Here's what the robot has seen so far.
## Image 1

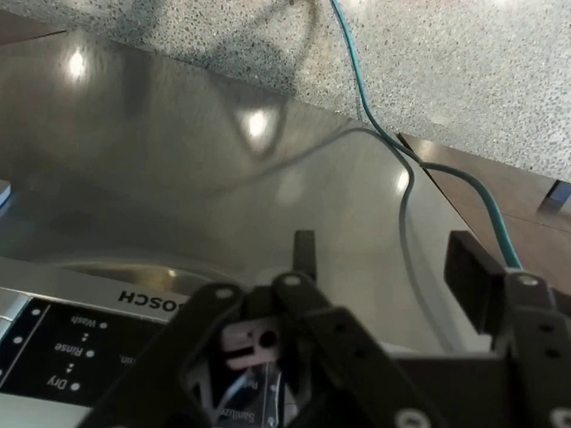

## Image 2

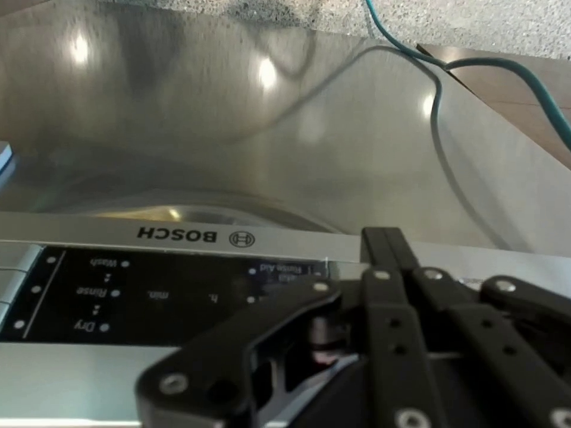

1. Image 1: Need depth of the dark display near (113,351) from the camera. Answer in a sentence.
It's roughly 0.191m from the lens.
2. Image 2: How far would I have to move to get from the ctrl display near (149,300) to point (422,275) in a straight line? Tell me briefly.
Looks like 0.103m.
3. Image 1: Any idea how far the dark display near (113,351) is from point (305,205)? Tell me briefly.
Approximately 0.257m.
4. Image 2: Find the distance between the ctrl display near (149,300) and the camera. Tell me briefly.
Looks like 0.170m.
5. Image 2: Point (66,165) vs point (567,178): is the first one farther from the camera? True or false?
false
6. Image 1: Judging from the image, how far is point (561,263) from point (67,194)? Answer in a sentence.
I get 0.521m.
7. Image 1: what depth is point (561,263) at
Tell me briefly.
Somewhere near 0.505m.
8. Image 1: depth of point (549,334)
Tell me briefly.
About 0.092m.
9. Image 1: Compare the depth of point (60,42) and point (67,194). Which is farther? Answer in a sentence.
Point (60,42) is more distant.
